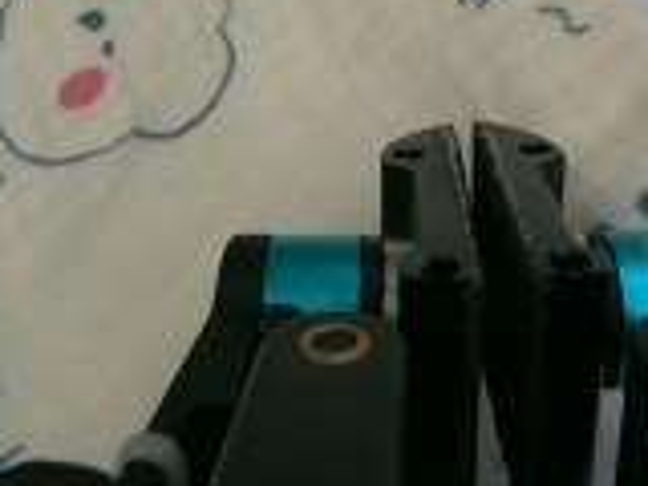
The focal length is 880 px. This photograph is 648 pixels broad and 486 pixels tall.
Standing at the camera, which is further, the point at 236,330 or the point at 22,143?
the point at 22,143

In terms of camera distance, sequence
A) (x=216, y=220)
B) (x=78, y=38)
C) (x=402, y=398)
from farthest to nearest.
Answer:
(x=78, y=38) → (x=216, y=220) → (x=402, y=398)

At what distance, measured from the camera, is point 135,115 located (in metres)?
0.138

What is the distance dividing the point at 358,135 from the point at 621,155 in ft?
0.119

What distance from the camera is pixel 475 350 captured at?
0.252 ft

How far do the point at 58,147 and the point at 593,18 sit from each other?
0.274ft

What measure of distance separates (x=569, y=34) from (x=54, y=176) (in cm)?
8.0

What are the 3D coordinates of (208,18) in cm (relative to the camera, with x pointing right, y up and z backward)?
(-1.8, 3.6, -14.0)

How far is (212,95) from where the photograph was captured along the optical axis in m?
0.135

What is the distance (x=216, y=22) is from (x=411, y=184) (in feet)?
0.202

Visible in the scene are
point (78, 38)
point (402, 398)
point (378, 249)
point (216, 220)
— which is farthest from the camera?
point (78, 38)

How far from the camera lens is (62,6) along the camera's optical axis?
0.151m

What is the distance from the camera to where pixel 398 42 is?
0.128 meters

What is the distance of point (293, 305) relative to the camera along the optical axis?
83 millimetres

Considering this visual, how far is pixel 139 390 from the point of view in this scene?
4.42 inches

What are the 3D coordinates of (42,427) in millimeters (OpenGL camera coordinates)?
(-37, -24, -122)

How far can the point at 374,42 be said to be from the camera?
129mm

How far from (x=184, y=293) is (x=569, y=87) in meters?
0.060

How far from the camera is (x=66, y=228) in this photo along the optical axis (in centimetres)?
13.4

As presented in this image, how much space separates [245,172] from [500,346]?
55 mm

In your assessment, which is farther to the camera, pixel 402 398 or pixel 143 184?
pixel 143 184

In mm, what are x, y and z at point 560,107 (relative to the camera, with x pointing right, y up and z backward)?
(32, 18, -116)

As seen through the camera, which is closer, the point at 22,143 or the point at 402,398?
the point at 402,398
